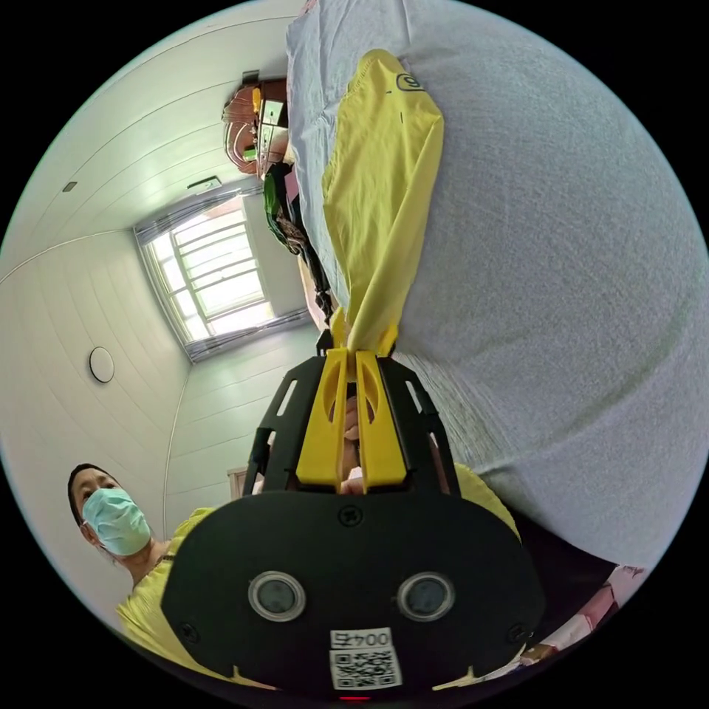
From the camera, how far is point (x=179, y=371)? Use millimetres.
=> 3205 millimetres.
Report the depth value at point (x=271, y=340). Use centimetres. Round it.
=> 405 centimetres.
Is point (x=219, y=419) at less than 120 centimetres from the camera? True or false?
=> False.
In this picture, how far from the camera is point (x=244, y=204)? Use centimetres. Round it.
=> 262 centimetres.
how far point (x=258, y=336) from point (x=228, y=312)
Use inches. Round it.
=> 32 inches.
